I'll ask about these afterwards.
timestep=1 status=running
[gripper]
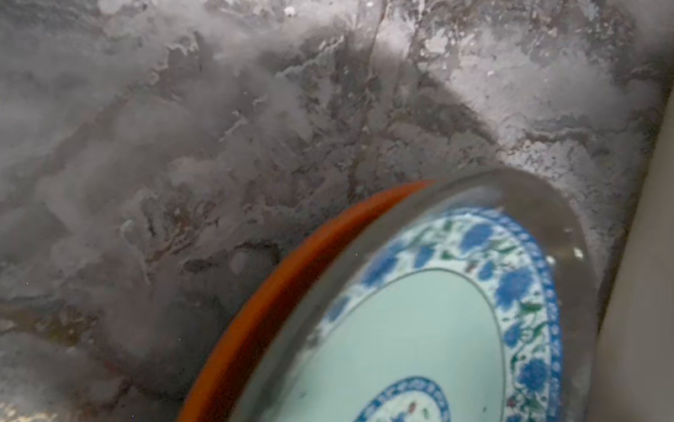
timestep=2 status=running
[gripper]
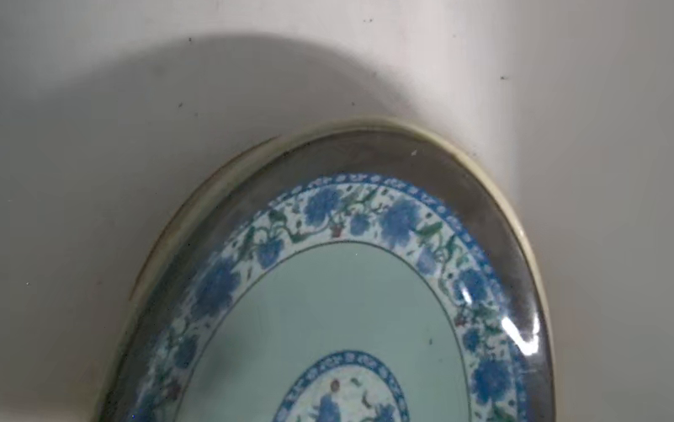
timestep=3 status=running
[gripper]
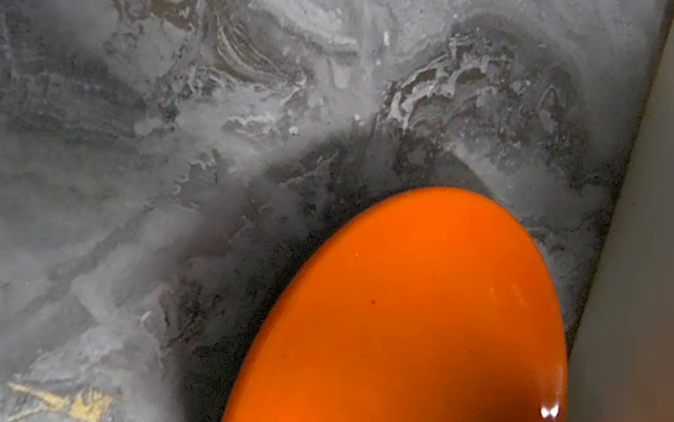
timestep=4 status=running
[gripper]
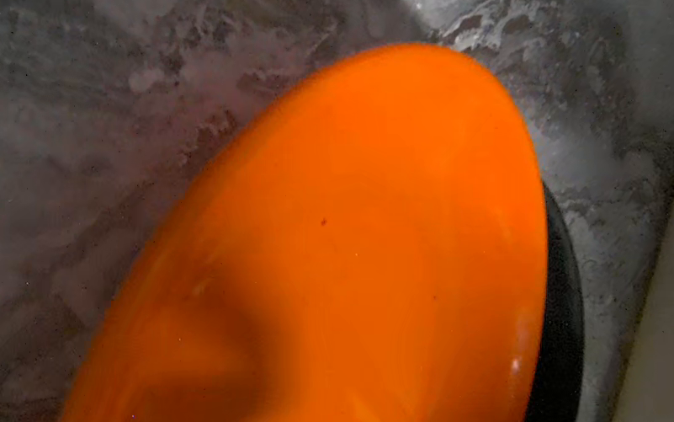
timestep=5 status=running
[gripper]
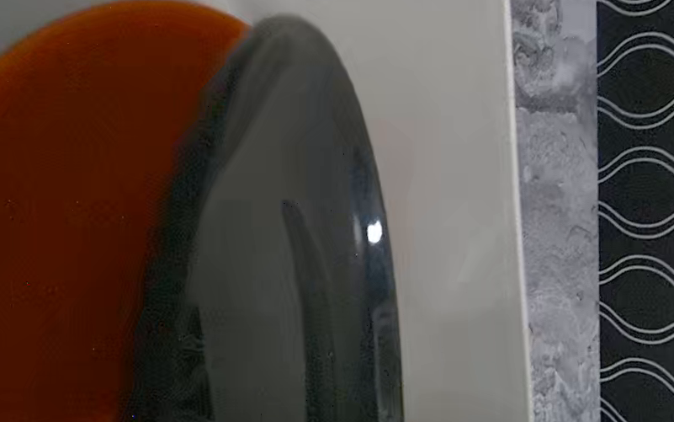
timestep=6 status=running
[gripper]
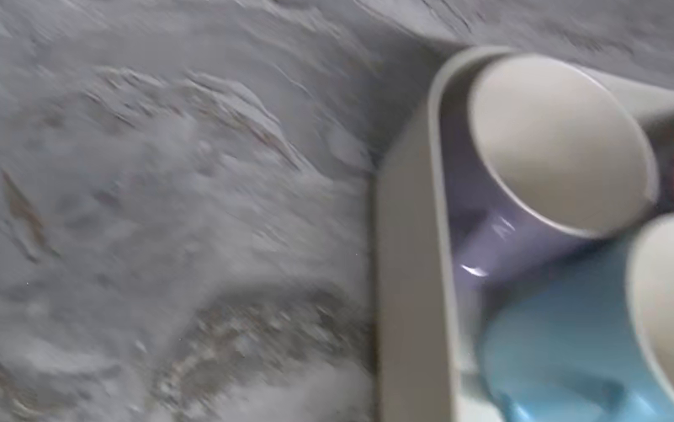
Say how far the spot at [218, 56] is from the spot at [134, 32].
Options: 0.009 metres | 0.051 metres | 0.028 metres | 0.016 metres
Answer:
0.051 metres
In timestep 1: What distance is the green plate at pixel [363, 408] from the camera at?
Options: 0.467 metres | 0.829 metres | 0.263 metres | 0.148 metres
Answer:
0.148 metres
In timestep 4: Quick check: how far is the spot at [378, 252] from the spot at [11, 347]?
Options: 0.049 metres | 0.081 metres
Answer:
0.081 metres
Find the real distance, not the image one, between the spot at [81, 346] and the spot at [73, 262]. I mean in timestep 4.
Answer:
0.016 metres
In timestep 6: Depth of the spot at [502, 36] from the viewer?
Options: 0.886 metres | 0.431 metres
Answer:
0.431 metres
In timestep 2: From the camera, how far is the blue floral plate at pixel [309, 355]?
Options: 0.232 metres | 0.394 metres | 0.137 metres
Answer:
0.137 metres
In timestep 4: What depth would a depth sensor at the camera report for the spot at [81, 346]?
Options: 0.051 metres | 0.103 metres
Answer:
0.103 metres
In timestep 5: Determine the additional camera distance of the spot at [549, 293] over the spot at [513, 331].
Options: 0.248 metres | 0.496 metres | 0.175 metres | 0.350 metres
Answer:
0.248 metres
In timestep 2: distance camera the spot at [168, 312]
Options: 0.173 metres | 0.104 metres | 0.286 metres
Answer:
0.104 metres
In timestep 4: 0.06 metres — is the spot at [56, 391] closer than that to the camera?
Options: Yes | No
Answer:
No
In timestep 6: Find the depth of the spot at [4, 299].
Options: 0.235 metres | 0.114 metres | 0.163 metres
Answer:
0.235 metres
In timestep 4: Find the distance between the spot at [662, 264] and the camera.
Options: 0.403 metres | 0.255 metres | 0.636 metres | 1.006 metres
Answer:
0.255 metres
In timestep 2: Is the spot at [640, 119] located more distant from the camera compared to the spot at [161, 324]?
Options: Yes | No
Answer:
Yes
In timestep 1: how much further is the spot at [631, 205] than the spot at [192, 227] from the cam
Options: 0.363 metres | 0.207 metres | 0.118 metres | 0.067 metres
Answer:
0.118 metres
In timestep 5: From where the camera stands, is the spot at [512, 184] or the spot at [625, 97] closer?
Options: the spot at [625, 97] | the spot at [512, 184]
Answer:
the spot at [512, 184]
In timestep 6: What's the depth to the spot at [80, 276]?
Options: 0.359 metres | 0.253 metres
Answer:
0.253 metres
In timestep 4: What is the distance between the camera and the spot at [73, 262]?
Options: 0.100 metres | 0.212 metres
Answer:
0.100 metres
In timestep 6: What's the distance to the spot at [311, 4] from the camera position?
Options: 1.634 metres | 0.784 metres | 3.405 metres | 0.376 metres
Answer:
0.376 metres
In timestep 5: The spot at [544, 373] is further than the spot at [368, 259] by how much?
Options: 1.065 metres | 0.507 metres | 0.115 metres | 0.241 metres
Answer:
0.241 metres
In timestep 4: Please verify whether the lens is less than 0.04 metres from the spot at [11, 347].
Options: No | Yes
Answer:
No
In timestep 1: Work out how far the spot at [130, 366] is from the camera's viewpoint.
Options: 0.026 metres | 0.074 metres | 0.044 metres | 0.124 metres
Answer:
0.124 metres
